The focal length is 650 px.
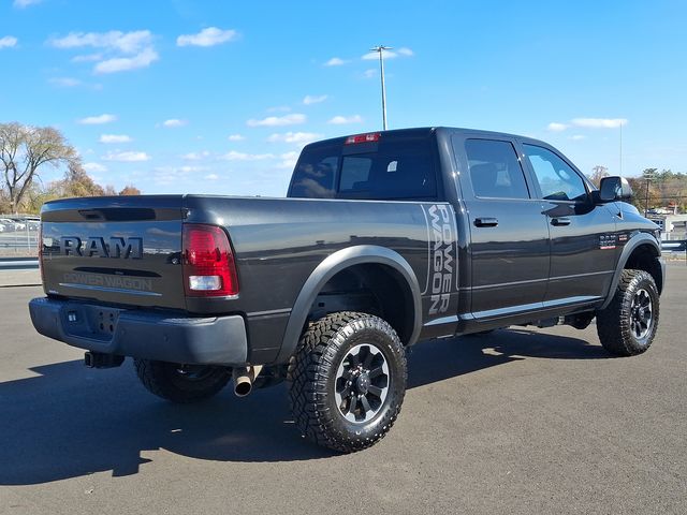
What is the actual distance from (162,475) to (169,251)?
1269mm

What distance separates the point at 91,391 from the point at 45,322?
4.95ft

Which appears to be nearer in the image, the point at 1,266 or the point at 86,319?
the point at 86,319

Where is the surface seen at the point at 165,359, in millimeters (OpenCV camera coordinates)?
(-931, 537, 3396)

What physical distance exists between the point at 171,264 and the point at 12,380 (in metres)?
3.36

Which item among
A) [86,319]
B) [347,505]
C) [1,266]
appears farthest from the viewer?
[1,266]

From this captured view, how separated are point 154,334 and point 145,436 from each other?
1252 mm

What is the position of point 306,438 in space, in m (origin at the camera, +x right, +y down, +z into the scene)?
(-0.22, 1.06, 3.79)

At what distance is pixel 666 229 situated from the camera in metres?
27.2

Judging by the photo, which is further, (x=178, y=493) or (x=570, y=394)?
(x=570, y=394)

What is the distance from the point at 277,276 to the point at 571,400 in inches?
104

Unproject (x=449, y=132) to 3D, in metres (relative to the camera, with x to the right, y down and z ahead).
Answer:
(0.79, -0.93, 4.82)

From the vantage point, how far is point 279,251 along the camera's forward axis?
3.52 m

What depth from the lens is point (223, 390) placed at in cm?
553

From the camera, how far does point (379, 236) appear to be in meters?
4.01

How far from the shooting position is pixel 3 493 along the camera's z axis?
3.39m

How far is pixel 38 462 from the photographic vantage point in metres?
3.80

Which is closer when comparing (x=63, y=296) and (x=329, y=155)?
(x=63, y=296)

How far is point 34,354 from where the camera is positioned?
697 cm

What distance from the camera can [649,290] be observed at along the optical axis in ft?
20.9

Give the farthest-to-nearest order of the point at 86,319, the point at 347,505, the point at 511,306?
1. the point at 511,306
2. the point at 86,319
3. the point at 347,505

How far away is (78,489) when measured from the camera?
135 inches

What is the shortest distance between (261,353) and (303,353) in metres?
0.32
